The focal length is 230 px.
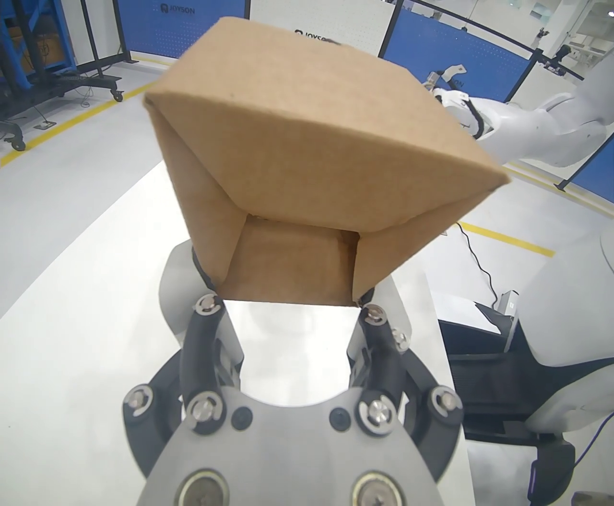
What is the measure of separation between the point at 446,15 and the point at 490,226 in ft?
7.01

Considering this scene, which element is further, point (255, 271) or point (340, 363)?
point (340, 363)

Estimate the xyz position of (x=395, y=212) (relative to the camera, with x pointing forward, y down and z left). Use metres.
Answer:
(0.065, -0.013, -0.029)

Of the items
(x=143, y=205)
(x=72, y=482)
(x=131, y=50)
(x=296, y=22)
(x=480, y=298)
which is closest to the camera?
(x=72, y=482)

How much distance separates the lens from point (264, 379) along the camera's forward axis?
27.2 centimetres

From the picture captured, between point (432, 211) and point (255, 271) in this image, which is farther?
point (255, 271)

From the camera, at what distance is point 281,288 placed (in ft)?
0.36

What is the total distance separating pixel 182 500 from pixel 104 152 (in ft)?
6.55

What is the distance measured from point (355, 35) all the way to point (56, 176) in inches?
111.39

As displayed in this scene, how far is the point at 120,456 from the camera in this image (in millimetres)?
196

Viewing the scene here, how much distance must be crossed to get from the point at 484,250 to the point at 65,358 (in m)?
2.10

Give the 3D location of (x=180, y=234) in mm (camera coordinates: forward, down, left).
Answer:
(379, -38, 188)

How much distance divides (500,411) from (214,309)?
2.754 ft

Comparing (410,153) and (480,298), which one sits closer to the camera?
(410,153)

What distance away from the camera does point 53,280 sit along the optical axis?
28.2 centimetres

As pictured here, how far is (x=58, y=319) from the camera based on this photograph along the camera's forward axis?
256 millimetres

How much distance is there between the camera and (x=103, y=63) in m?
2.34

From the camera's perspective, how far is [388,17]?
6.621 feet

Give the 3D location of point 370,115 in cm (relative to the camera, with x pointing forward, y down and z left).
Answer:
(5.0, -3.1, -1.7)

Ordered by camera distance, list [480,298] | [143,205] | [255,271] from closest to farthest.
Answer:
[255,271], [143,205], [480,298]

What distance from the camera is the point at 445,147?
0.161 ft

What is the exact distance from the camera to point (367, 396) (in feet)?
0.20

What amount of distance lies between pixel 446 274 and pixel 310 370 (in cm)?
140.3
